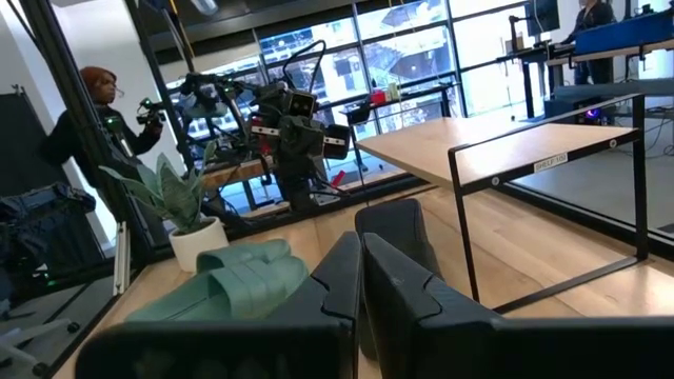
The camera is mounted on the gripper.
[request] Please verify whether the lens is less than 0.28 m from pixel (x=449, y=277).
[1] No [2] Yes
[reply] [1] No
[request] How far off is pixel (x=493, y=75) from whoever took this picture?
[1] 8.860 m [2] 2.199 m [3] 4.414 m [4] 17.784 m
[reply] [3] 4.414 m
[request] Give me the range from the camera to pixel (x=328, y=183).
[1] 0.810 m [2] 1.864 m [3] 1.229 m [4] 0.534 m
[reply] [1] 0.810 m
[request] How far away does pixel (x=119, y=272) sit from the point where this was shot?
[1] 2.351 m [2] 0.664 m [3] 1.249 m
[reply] [2] 0.664 m
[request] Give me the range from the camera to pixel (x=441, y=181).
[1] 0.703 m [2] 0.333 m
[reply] [2] 0.333 m
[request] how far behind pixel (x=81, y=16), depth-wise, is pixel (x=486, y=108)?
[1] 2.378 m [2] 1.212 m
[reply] [2] 1.212 m
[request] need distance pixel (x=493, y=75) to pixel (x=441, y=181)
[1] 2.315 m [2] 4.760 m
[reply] [2] 4.760 m
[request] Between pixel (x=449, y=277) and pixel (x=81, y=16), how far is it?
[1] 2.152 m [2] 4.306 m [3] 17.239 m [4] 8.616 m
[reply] [2] 4.306 m
